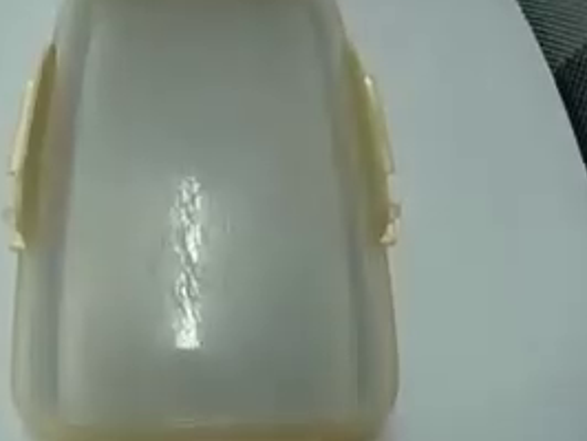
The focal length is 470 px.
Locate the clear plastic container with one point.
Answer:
[197, 234]

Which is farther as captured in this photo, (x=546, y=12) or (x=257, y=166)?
(x=546, y=12)

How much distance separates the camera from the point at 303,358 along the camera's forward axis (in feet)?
0.430

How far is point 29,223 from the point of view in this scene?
12.4 centimetres

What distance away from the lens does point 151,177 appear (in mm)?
137

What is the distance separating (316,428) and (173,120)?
4.10 inches

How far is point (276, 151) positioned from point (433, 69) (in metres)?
0.083

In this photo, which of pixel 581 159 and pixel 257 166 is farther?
pixel 581 159

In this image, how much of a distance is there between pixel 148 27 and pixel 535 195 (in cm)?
16.2

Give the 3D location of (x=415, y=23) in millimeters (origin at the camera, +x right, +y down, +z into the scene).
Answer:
(57, -88, 192)

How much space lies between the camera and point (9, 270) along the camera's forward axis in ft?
0.412

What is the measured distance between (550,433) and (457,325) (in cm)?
5.8

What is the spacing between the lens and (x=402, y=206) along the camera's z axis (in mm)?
156

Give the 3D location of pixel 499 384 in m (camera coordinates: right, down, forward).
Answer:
(0.071, 0.054, 0.141)

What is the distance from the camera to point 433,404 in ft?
0.442

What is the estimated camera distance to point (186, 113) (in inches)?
5.80

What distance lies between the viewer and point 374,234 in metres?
0.149
